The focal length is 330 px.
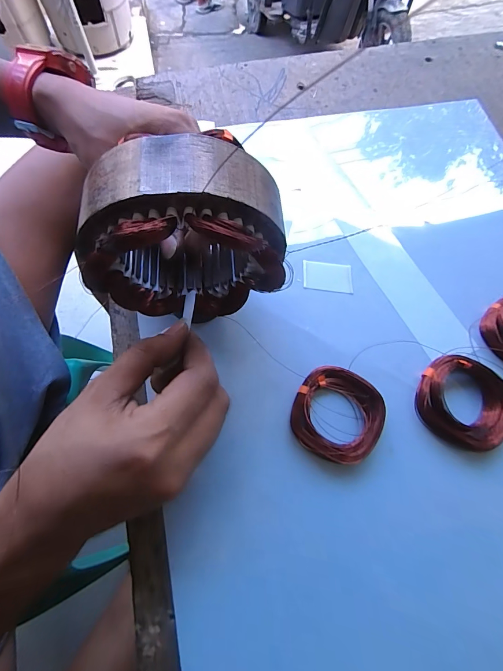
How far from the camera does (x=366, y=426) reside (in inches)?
9.66

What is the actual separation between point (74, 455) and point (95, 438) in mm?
13

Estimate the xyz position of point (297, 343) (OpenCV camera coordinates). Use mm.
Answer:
(36, 4, 273)

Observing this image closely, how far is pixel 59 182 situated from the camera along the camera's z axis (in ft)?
1.35

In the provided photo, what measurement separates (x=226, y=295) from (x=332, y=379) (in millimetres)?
103

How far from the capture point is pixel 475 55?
0.41m

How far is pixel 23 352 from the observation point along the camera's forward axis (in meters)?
0.41

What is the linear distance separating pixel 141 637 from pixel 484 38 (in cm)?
72.8

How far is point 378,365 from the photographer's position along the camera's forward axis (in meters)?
0.27

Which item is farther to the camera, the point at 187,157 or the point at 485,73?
the point at 485,73

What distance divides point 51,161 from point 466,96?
530 mm

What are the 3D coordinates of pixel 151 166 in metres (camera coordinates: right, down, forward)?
(-0.047, -0.079, 0.144)

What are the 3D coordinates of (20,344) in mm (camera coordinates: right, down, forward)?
(-296, 9, 404)

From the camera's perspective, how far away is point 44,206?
1.354ft

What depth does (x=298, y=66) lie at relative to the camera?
38.5cm

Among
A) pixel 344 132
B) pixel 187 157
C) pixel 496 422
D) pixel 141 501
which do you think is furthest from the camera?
pixel 344 132

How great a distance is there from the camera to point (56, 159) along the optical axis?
0.41 meters

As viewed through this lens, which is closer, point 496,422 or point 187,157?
point 187,157

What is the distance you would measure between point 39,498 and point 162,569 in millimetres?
101

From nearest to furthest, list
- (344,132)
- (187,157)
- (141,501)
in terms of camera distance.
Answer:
1. (187,157)
2. (141,501)
3. (344,132)

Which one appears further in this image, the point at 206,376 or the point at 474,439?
the point at 474,439

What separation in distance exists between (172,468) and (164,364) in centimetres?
6.2

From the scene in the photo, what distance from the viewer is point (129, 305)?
8.36 inches
